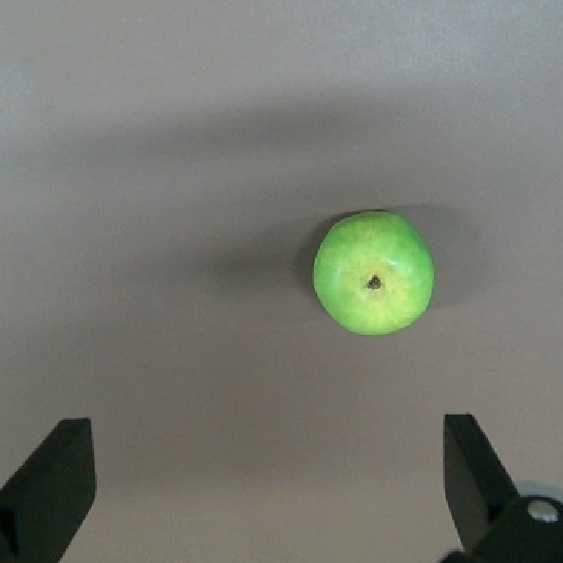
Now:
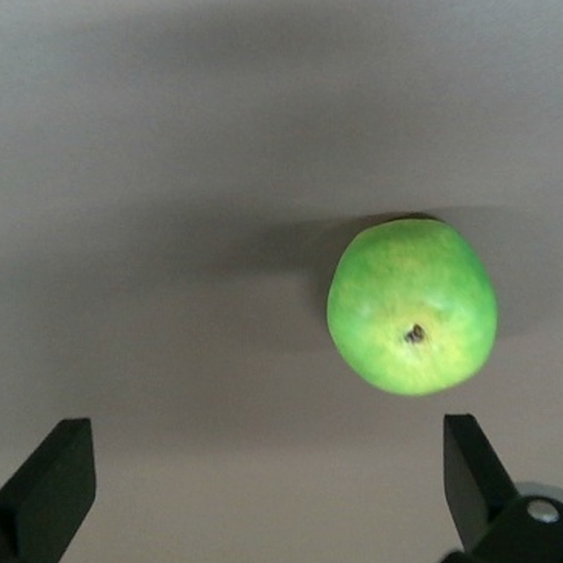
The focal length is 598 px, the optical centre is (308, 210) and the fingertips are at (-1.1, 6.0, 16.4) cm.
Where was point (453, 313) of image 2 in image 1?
[399, 265]
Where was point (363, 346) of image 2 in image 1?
[338, 292]
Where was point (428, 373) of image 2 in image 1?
[384, 310]
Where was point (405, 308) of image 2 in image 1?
[366, 263]
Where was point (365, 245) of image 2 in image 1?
[339, 226]
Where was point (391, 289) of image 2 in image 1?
[356, 250]
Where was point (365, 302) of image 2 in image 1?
[339, 259]
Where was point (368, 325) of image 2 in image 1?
[341, 276]
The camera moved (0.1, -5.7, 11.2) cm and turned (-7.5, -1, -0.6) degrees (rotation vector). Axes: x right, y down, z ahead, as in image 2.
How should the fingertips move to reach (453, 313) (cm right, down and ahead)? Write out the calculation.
In image 1: (399, 265)
Lens distortion: small
With the camera's turn undone = (399, 265) rotated by (7.5, 1, 0.6) degrees = (409, 188)
Parallax in y = 188 - 313 = -125 px
Pixels from centre = 188 - 210 = -22 px
Depth = (focal length * move down - pixels from centre * move ahead) / parallax = (598 * (-5.7) - (-22) * 11.2) / (-125) = (-3408.6 - (-246.4)) / (-125) = -3162.2 / (-125) = 25.3 cm
Right of the camera = (x - centre x) * depth / focal length = (453 - 308) * 25.3 / 598 = 6.1 cm
Down from the camera = (y - centre y) * depth / focal length = (313 - 210) * 25.3 / 598 = 4.4 cm
Offset = (right, down, depth) - fingertips = (6.1, 4.4, 25.3) - (-1.1, 6.0, 16.4) = (7.2, -1.6, 8.9) cm
If I closed now, would that point be between the fingertips? no
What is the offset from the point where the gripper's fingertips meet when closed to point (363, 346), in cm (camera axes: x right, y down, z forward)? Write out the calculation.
In image 1: (338, 292)
Lens distortion: small
With the camera's turn undone = (338, 292) rotated by (7.5, 1, 0.6) degrees = (348, 214)
Parallax in y = 214 - 346 = -132 px
Pixels from centre = 214 - 210 = 4 px
Depth = (focal length * move down - pixels from centre * move ahead) / parallax = (598 * (-5.7) - 4 * 11.2) / (-132) = (-3408.6 - 44.8) / (-132) = -3453.4 / (-132) = 26.2 cm
Right of the camera = (x - centre x) * depth / focal length = (363 - 308) * 26.2 / 598 = 2.4 cm
Down from the camera = (y - centre y) * depth / focal length = (346 - 210) * 26.2 / 598 = 6.0 cm
Offset = (right, down, depth) - fingertips = (2.4, 6.0, 26.2) - (-1.1, 6.0, 16.4) = (3.5, 0.0, 9.8) cm
If I closed now, would that point be between the fingertips? no
